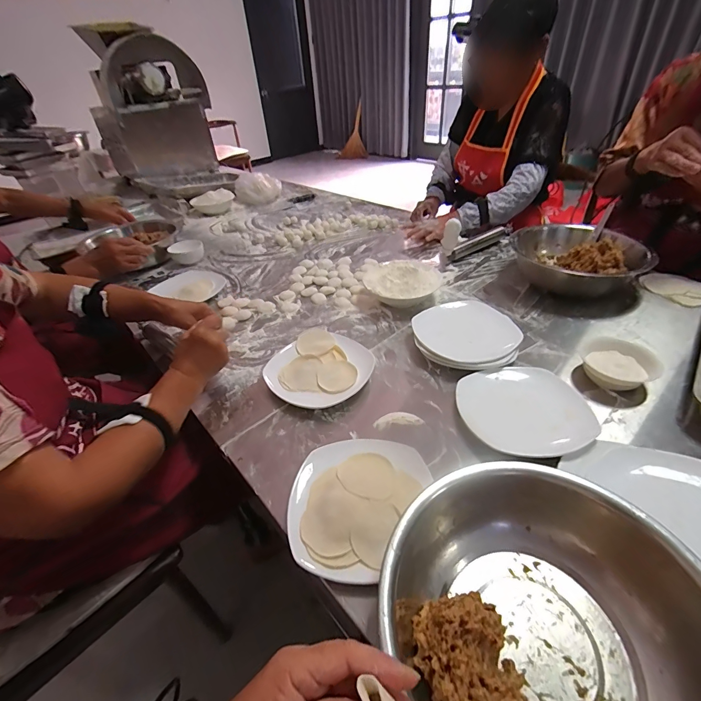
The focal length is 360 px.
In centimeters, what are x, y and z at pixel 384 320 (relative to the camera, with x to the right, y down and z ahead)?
(7.3, -6.4, 77.1)

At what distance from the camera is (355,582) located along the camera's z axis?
379 mm

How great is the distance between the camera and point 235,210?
4.713ft

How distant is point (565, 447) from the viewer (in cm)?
47.2

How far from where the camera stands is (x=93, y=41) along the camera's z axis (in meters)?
1.470

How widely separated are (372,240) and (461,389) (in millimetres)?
664

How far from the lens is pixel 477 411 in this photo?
0.550 meters

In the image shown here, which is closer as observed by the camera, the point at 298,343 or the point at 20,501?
the point at 20,501

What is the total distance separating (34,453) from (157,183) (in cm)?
156.6

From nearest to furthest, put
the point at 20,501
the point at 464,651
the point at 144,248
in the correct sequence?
the point at 464,651 < the point at 20,501 < the point at 144,248

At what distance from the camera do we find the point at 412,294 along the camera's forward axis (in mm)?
747

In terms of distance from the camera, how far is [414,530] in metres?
0.372

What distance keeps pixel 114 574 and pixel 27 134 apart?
2.595m

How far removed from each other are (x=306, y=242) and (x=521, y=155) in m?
0.653

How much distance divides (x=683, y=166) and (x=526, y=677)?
0.870 m

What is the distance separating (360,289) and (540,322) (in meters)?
0.394

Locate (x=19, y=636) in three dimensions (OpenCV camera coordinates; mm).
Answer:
(-431, 372, 469)

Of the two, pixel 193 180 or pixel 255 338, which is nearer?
pixel 255 338

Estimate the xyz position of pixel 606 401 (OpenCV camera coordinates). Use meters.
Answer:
(0.401, 0.079, 0.563)

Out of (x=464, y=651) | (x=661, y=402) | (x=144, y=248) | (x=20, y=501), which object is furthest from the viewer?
(x=144, y=248)

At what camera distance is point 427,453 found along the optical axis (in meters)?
0.510

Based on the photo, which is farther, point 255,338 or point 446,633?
point 255,338

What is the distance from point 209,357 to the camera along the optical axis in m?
0.584
